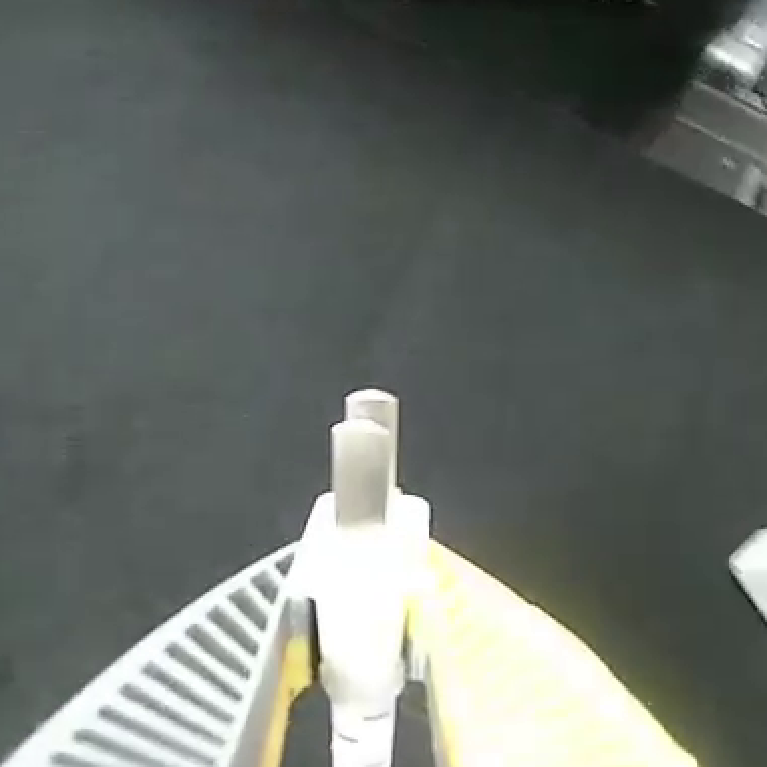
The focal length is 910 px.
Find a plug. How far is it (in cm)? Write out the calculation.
Position in the image: (367, 532)
Edges: (289, 592), (405, 610)
Size in the image = √((405 - 289)² + (610 - 592)²) = 117 px
Real size ≈ 1.5 cm
Depth = focal length × real size / size in the image = 910 × 1.5 / 117 = 11.7 cm
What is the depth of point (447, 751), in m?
0.093
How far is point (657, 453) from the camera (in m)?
0.325
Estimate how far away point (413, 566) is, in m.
0.121
